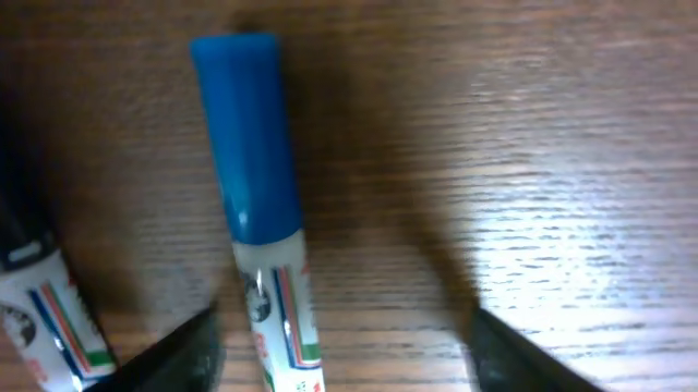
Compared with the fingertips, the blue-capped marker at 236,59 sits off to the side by 1.8 cm left.
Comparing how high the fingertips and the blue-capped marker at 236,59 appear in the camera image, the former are lower.
